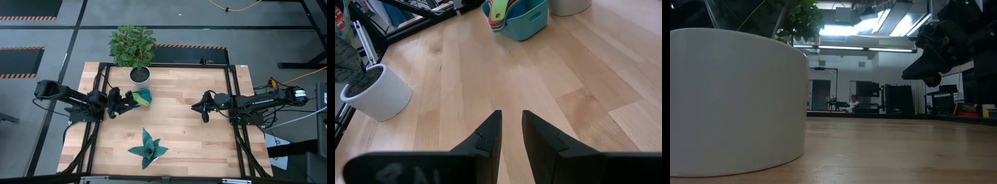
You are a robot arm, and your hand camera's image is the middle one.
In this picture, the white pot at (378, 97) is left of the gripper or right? left
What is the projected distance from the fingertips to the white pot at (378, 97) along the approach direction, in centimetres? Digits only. 18.0
